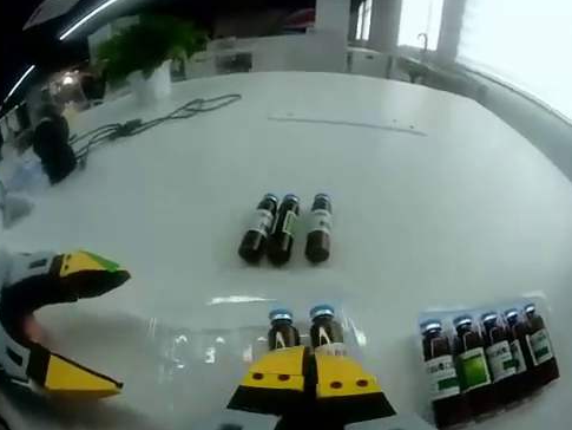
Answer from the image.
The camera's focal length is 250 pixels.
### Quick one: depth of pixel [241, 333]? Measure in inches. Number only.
5.7

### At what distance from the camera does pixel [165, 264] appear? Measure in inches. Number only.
7.4

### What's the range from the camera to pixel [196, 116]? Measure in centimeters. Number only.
47.9

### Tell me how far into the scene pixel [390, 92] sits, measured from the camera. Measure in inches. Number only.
24.6

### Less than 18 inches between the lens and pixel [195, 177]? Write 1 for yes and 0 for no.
1

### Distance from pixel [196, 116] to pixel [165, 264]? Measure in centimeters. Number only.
39.4

